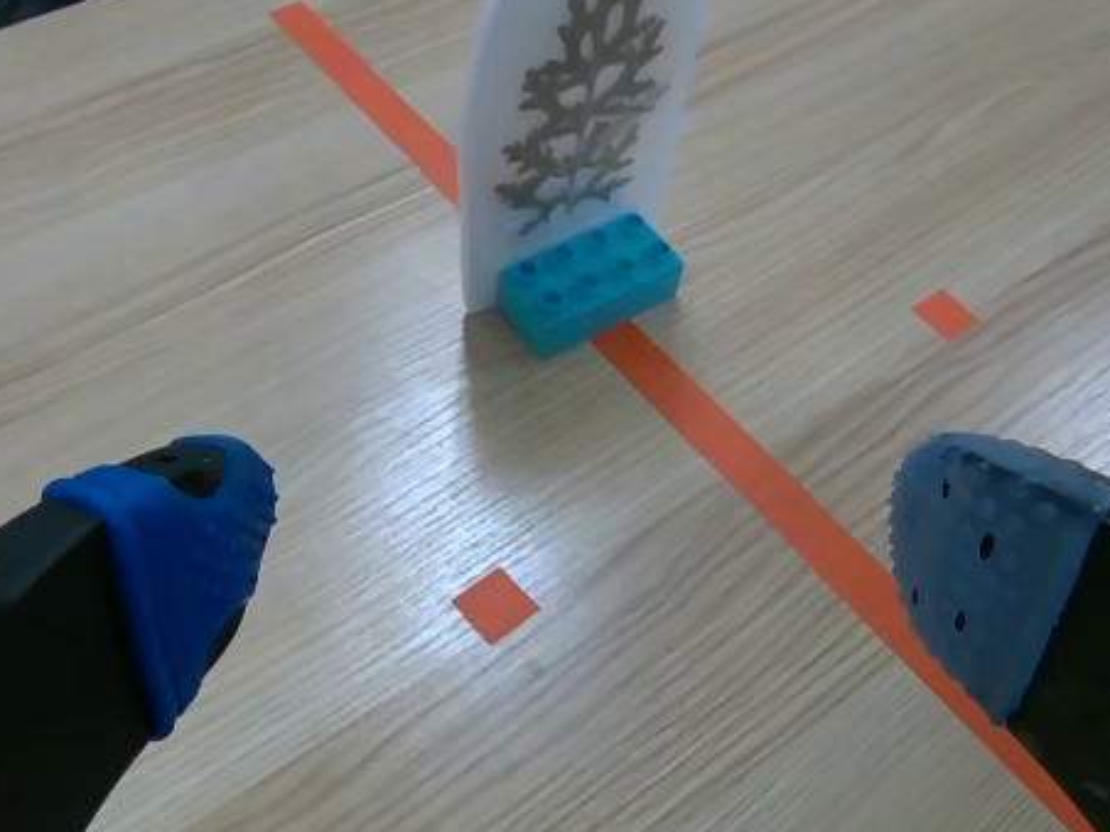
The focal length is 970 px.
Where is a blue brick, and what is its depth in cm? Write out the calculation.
Pixel: (615, 271)
Endpoints: (509, 320), (668, 248)
Apparent size = √((668 - 509)² + (320 - 248)²) = 175 px
True size ≈ 6.6 cm
Distance from the camera = focal length · true size / apparent size = 970 · 6.6 / 175 = 36.6 cm
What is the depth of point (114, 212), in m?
0.394
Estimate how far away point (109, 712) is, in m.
0.094
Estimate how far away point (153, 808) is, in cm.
26.7
